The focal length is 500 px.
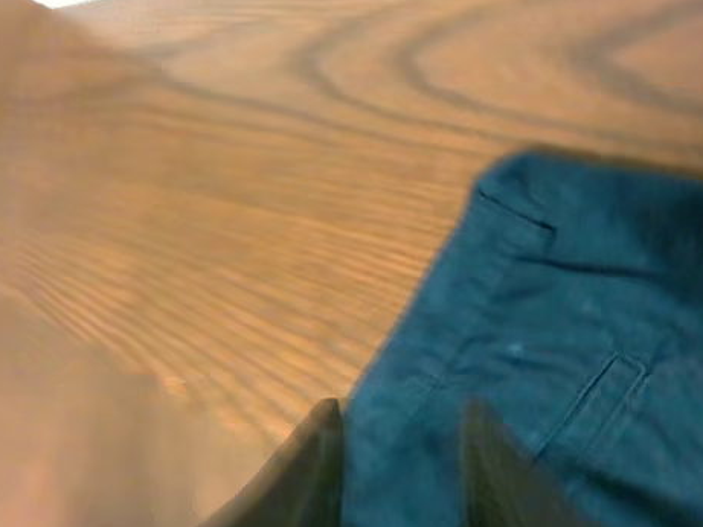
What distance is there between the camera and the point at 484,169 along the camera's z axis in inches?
9.99

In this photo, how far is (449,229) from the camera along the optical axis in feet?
0.847

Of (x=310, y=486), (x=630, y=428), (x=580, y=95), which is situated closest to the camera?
(x=310, y=486)

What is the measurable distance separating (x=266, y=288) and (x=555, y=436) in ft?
0.645

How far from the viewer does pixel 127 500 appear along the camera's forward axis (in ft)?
1.191

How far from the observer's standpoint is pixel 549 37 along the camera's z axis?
0.808ft

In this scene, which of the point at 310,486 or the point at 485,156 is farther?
the point at 485,156

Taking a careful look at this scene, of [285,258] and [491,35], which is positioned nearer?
[491,35]

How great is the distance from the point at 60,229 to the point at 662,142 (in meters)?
0.517

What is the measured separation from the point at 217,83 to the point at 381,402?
0.958 ft

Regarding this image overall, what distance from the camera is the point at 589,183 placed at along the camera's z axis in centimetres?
22.0

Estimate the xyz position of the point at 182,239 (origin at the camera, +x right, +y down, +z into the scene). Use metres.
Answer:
(-0.127, -0.018, 0.390)

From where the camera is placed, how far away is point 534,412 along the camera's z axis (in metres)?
0.212

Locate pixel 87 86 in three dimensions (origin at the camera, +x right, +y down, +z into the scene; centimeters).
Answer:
(-27.4, -18.6, 54.1)

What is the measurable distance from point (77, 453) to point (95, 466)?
0.028 m

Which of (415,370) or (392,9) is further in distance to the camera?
(392,9)

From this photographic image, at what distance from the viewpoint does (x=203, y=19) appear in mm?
441

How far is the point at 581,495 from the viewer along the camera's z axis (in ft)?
0.638

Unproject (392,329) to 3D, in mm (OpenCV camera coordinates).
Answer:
(23, 36, 266)

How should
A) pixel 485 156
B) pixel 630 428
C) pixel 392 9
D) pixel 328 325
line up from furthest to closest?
pixel 392 9 > pixel 328 325 > pixel 485 156 > pixel 630 428

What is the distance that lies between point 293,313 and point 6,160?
1.654 ft

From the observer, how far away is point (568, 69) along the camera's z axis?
0.237 meters

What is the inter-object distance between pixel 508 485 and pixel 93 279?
0.457 m
